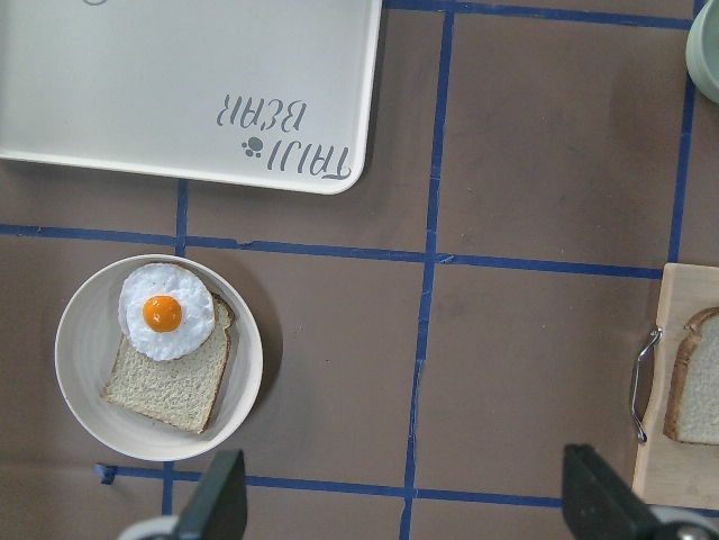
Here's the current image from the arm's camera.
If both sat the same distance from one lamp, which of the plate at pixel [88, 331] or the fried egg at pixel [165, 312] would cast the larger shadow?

The plate.

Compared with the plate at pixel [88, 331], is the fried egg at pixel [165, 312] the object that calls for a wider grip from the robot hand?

No.

